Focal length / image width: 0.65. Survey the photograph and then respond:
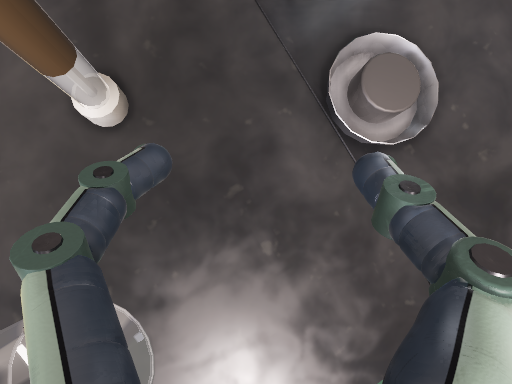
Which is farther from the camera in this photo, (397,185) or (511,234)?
(511,234)

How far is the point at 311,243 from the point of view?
228mm

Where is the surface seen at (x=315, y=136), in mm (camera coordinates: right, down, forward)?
(41, -38, 234)

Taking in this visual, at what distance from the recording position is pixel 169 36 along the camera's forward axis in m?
0.230

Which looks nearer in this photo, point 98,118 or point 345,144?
point 98,118

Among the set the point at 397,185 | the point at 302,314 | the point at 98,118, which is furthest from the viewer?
the point at 302,314

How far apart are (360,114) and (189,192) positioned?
126 mm

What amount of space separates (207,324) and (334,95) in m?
0.176

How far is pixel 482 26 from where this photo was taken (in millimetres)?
253

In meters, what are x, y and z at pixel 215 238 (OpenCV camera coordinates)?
(-0.027, 0.031, 0.223)

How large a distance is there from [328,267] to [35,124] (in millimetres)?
212

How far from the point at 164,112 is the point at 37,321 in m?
0.194

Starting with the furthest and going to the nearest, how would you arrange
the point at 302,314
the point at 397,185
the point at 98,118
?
the point at 302,314
the point at 98,118
the point at 397,185

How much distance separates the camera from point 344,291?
0.747ft

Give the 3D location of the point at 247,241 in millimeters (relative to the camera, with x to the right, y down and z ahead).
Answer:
(-6, 33, 224)

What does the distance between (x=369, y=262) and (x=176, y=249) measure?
0.425 ft

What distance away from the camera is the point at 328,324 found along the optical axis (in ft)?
0.738

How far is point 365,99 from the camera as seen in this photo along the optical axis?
21.3 centimetres

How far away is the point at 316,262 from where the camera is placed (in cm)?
22.8

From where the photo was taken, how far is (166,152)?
0.291ft

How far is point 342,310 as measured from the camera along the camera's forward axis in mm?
227

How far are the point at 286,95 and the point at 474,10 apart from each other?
159mm

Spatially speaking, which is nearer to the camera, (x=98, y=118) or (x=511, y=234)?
(x=98, y=118)
